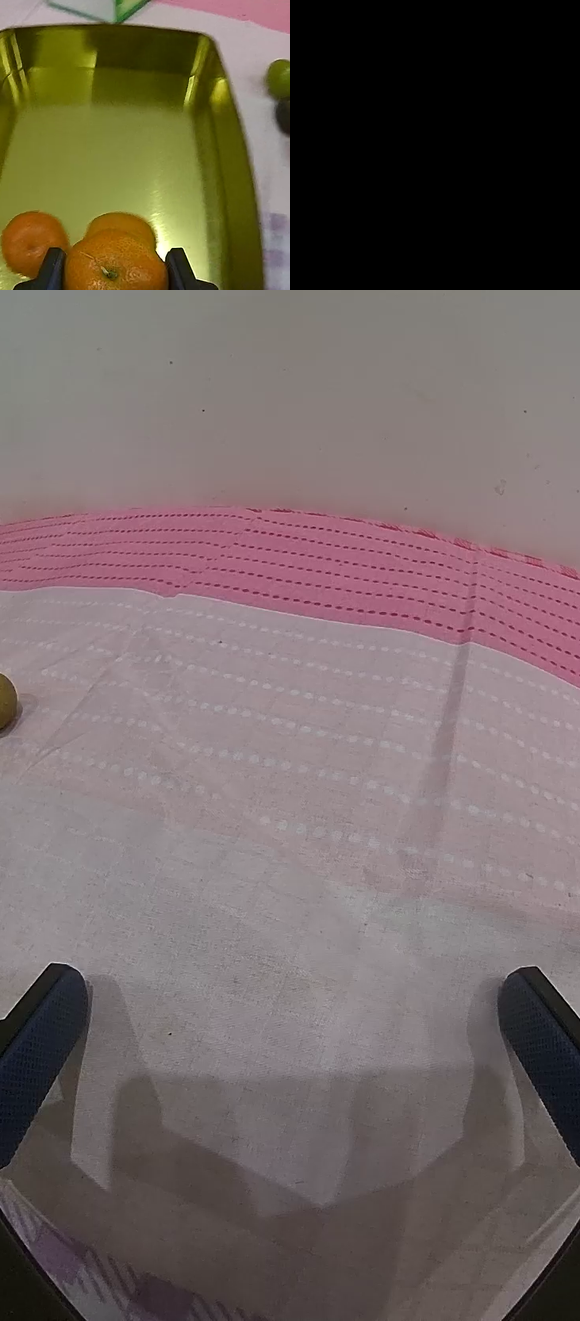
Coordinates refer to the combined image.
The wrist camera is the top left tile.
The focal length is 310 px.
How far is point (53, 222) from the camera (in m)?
0.168
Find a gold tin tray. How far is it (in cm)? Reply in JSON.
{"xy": [98, 118], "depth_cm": 23.2}
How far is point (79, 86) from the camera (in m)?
0.246
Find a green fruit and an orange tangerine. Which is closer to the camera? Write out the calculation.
Green fruit: at (285, 78), depth ≈ 23.1 cm
Orange tangerine: at (116, 285), depth ≈ 9.6 cm
Depths: 9.6 < 23.1
Answer: orange tangerine
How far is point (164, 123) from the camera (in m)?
0.231
